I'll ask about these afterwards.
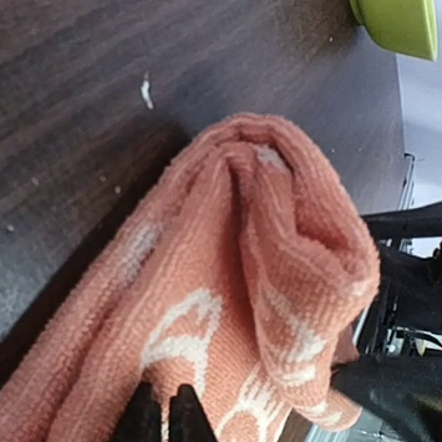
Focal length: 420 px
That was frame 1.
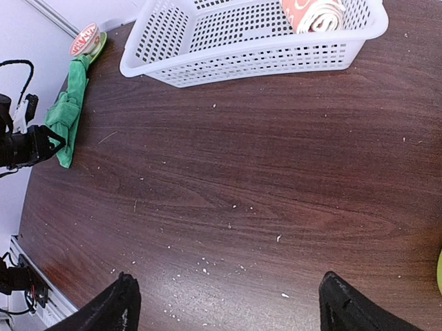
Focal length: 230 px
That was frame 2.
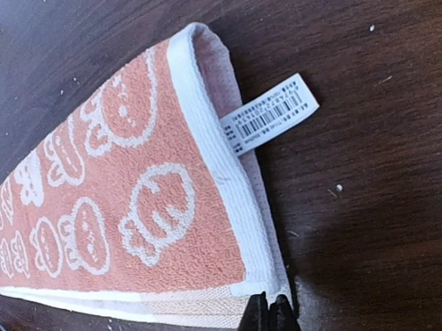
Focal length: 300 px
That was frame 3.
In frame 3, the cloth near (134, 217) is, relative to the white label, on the left.
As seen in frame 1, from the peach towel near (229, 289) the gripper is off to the left.
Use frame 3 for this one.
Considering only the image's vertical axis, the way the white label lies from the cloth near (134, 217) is up.
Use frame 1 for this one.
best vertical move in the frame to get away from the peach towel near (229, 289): down
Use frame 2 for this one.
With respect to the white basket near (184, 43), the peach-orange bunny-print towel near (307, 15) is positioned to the right in the frame.
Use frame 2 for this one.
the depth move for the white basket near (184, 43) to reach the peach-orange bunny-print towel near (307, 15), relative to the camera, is closer
